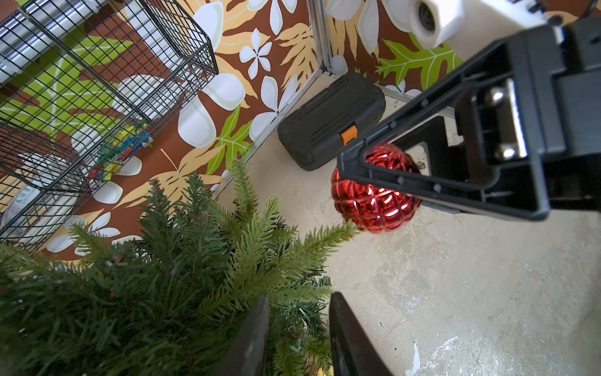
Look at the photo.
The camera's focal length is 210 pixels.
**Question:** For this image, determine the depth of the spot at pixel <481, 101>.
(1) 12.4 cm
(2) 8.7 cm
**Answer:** (2) 8.7 cm

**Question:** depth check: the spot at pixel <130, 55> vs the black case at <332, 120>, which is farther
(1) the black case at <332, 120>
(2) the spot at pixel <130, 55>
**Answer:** (1) the black case at <332, 120>

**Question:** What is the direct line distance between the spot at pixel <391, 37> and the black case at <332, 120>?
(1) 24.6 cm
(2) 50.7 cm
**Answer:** (1) 24.6 cm

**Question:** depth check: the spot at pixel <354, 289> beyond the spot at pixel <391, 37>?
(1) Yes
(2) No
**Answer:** (2) No

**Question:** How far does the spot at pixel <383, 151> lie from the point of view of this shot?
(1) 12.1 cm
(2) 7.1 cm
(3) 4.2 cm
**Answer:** (1) 12.1 cm

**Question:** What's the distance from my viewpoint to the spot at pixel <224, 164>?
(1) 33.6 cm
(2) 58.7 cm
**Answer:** (2) 58.7 cm

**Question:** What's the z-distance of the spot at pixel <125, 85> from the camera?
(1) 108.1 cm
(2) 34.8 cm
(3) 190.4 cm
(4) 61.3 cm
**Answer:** (2) 34.8 cm

